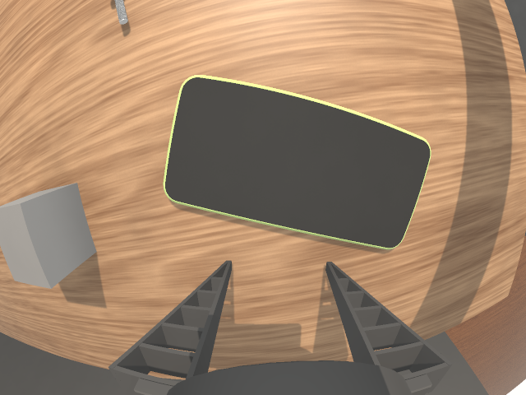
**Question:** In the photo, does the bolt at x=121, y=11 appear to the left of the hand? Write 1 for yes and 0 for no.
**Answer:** 1

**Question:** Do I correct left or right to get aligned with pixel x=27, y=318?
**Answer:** Left

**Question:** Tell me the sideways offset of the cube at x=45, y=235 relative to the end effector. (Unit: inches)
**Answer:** 5.8 inches to the left

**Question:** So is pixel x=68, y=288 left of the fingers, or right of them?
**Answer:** Left

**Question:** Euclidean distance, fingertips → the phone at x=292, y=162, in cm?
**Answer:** Roughly 6.6 centimetres

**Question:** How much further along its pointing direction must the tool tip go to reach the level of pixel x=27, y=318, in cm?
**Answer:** Roughly 0.7 centimetres

